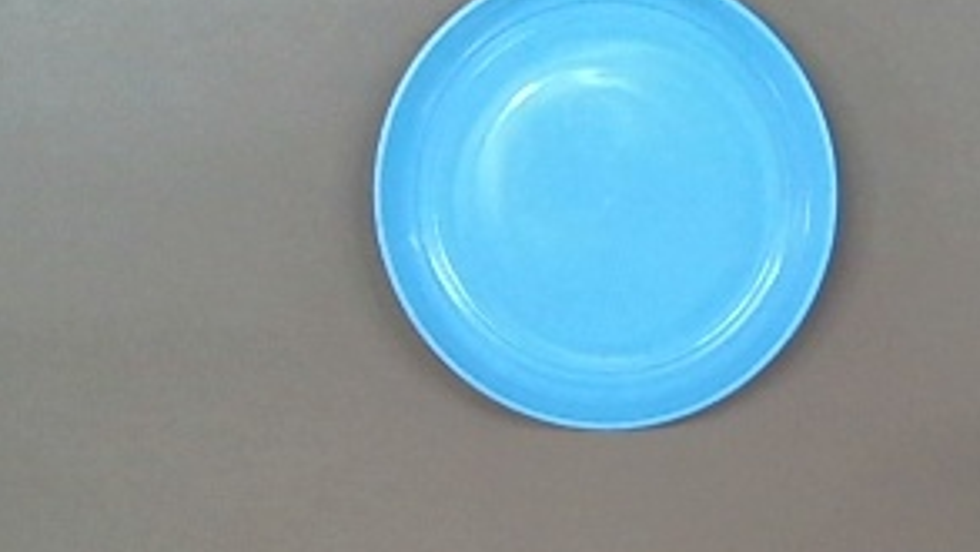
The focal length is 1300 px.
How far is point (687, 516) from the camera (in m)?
0.614
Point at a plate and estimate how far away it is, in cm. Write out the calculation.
Location: (603, 199)
Edges: (372, 195), (841, 195)
Size in pixels = 841 - 372 = 469 px
Actual size ~ 20.3 cm
Distance = focal length * actual size / size in pixels = 1300 * 20.3 / 469 = 56.3 cm
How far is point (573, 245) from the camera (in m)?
0.576
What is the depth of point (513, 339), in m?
0.586
